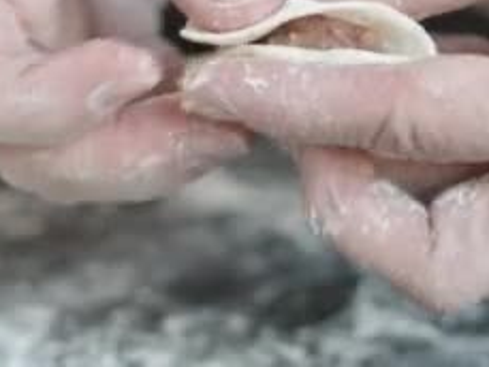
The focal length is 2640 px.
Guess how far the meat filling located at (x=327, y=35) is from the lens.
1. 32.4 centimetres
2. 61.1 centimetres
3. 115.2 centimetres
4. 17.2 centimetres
2.
